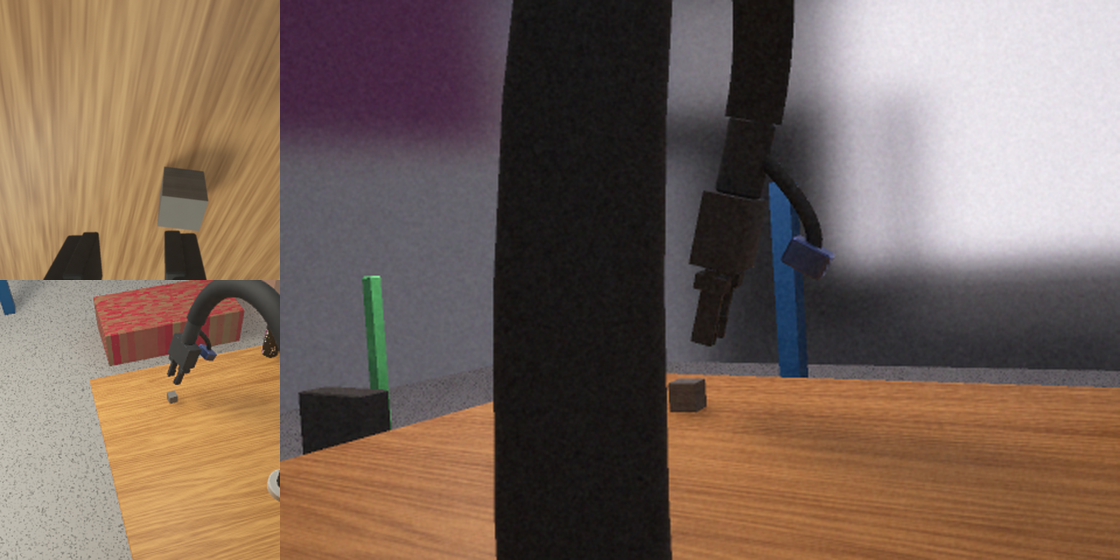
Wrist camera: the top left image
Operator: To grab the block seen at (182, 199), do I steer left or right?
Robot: right
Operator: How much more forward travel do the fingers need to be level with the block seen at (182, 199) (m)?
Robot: 0.033 m
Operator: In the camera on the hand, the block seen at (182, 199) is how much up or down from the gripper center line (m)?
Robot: up: 0.006 m
